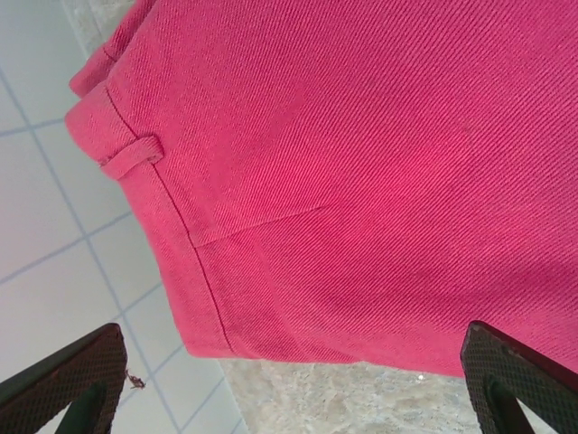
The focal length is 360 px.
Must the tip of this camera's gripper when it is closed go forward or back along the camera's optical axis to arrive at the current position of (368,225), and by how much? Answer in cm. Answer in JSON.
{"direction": "forward", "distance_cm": 5.9}

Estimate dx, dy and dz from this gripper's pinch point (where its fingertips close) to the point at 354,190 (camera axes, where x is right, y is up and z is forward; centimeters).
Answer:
(2.7, 4.6, 5.5)

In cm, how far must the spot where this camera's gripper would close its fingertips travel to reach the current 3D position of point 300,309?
9.1

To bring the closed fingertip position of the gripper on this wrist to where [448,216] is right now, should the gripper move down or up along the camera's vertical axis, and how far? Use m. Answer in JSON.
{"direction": "up", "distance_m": 0.034}

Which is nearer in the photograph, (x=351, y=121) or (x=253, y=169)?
(x=351, y=121)

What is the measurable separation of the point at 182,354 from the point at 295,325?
0.20 meters

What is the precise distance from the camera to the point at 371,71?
0.436ft

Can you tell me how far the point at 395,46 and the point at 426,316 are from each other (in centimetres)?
10.7

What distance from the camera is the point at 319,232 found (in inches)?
6.62

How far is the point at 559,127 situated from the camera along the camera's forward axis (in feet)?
0.36

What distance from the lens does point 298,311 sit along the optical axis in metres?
0.19

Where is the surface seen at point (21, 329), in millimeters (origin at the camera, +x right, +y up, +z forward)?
(-176, -72, 231)

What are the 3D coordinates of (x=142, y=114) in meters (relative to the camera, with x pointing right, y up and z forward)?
(-0.074, 0.054, 0.178)

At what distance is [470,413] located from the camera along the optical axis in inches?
7.40

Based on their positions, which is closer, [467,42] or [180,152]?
[467,42]

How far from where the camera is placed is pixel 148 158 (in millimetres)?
187

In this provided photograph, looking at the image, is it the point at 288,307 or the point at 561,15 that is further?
the point at 288,307

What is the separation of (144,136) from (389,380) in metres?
0.19

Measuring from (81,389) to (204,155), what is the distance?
4.86 inches

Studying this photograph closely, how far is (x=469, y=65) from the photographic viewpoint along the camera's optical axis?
0.385 ft

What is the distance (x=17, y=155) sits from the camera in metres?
0.23

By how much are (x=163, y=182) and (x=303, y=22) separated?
10.9 centimetres

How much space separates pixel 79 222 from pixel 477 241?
265 mm

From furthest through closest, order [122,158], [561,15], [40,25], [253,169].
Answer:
[40,25]
[122,158]
[253,169]
[561,15]

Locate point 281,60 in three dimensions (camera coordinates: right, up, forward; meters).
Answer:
(-0.003, 0.067, 0.147)

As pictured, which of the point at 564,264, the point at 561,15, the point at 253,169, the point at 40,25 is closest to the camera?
the point at 561,15

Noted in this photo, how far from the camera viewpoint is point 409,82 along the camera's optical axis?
0.421 feet
